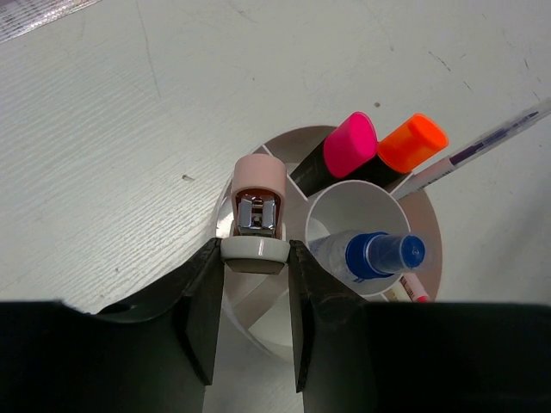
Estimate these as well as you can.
[request] How far apart are the jaw tips and the blue-capped bottle in centimetres?
[reply] 5.4 centimeters
[request] Compute the depth of the pink cap located at (348, 145) in camera coordinates. [centimetres]
[reply] 17.4 centimeters
[request] What's the depth of the orange cap located at (411, 143) in this frame in centimetres?
[reply] 16.9 centimeters
[request] is it lined up with the round inner cup within 2 centimeters or not
[reply] no
[request] Check: the orange cap located at (411, 143) lies to the left of the end effector?
[reply] no
[request] How far must the arm move sideways so the gripper is aligned with the pink cap located at (348, 145) in centimetres?
[reply] 4.6 centimeters to the right
